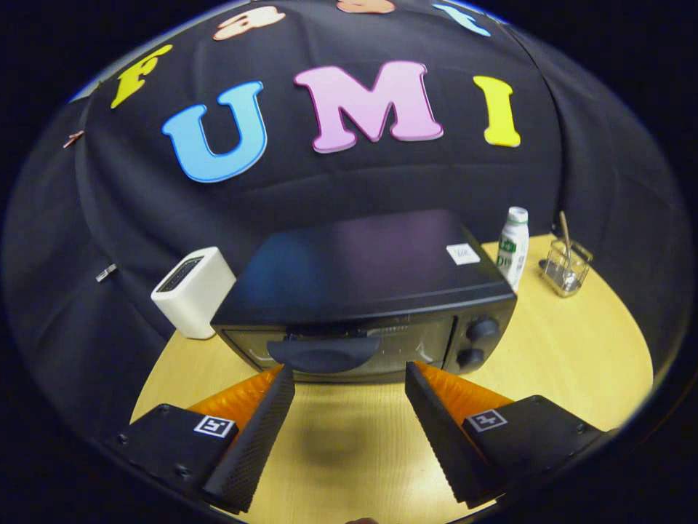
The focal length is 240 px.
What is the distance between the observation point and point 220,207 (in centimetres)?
66.6

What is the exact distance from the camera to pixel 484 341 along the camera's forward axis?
0.667 ft

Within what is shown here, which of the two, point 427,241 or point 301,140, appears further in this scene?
point 301,140

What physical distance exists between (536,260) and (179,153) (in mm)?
1093

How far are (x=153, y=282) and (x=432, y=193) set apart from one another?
3.295 ft

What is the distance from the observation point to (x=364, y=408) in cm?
27.4

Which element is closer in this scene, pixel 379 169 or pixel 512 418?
pixel 512 418

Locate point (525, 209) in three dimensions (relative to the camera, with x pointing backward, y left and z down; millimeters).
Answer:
(-754, -714, -252)

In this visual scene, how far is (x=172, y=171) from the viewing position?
56.2cm

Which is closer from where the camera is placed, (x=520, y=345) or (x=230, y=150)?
(x=520, y=345)

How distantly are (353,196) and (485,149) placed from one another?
1.633 feet

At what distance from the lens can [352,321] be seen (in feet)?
0.65

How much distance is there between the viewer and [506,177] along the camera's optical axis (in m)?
0.68

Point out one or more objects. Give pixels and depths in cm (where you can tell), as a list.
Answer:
- black toaster oven (364,291)
- worktop (555,349)
- green label (512,247): 35.1 cm

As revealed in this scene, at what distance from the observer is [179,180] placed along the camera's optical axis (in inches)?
23.06

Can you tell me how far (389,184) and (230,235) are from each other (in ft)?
1.78

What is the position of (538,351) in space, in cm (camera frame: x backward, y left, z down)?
(-27.5, -31.6, 16.5)

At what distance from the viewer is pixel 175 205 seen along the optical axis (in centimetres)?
60.4
